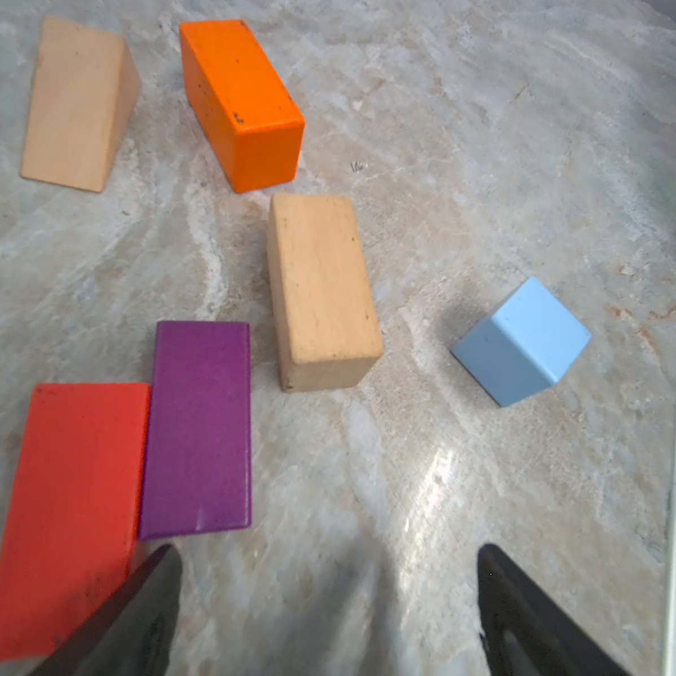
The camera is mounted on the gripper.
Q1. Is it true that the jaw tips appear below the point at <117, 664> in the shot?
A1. No.

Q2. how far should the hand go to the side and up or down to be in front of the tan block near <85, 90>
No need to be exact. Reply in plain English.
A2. For a straight-on approach to the tan block near <85, 90>, shift the end effector 94 mm left and 103 mm up.

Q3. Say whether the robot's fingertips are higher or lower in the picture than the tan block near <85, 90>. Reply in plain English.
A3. In the picture, the robot's fingertips appear lower than the tan block near <85, 90>.

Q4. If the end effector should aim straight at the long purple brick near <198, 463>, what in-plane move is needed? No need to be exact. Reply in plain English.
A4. Along its own axes, the gripper should go toward the long purple brick by 37 mm left and 12 mm up.

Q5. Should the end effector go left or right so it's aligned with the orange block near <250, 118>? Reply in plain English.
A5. To grasp the orange block near <250, 118>, the jaws have to slide left.

